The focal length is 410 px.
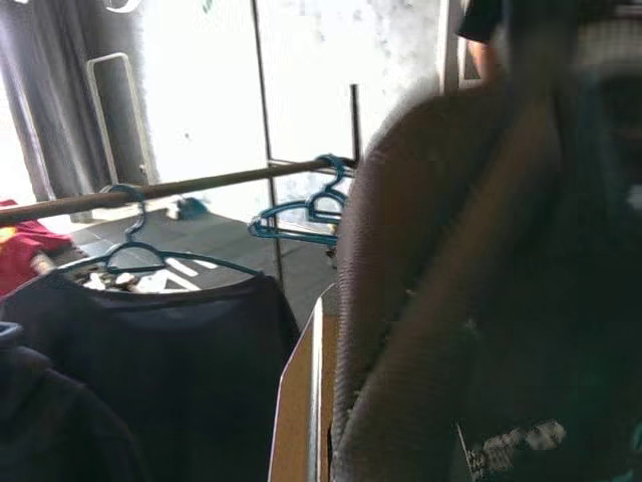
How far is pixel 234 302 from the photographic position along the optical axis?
0.513m

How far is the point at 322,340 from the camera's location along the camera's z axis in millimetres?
77

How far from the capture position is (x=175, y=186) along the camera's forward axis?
1.582ft
